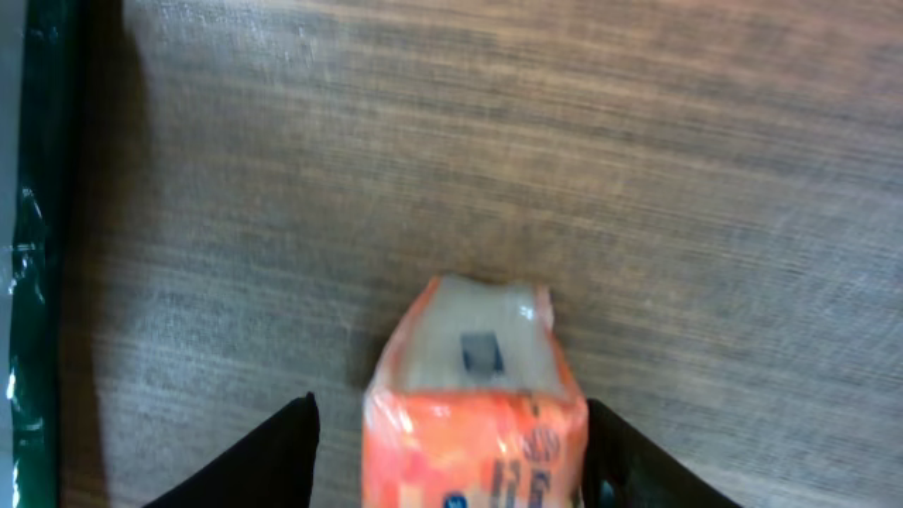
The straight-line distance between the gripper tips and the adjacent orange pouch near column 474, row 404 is 0.05m.
